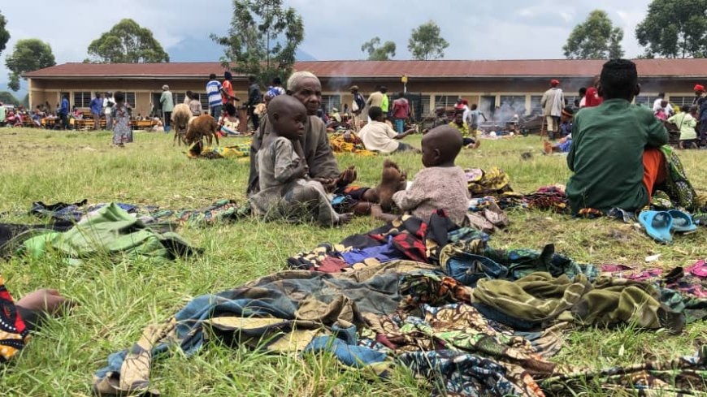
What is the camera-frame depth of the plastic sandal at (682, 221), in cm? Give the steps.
Edges: (671, 225), (697, 225)
Physical size across the view ≈ 17.4 cm
Size in pixels = 697 - 671 = 26 px
Focal length ≈ 540 px
Distance from the camera = focal length · physical size / size in pixels = 540 · 17.4 / 26 = 361.4 cm
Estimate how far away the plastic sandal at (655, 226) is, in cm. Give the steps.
Edges: (637, 219), (673, 219)
Physical size across the view ≈ 24.3 cm
Size in pixels = 673 - 637 = 36 px
Distance from the camera = focal length · physical size / size in pixels = 540 · 24.3 / 36 = 364.5 cm
